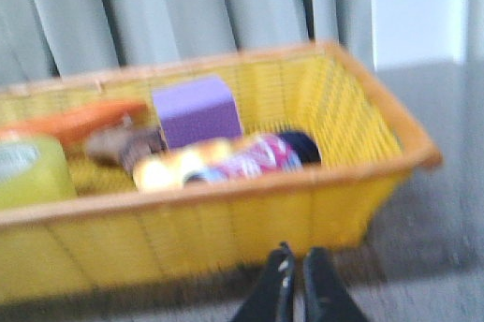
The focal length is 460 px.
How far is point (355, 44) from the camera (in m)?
0.65
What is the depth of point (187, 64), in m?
0.46
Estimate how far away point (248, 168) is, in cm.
26.5
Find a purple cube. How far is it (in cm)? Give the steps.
Position in the image: (198, 109)
Endpoints: (160, 121), (235, 103)
Span in pixels = sqrt((235 - 160)^2 + (121 - 103)^2) = 77 px
Physical span: about 5.8 cm
Distance = focal length * physical span / span in pixels = 460 * 5.8 / 77 = 34.6 cm
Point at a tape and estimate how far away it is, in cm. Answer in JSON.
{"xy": [24, 174], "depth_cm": 29.4}
